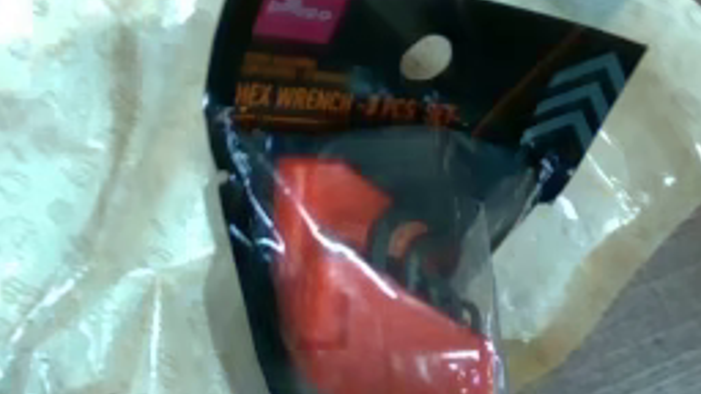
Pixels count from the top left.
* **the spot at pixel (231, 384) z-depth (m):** 0.166
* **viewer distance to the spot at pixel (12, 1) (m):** 0.167
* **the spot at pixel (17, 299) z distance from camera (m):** 0.158
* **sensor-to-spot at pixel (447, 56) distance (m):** 0.166
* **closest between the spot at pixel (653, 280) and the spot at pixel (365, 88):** spot at pixel (365, 88)
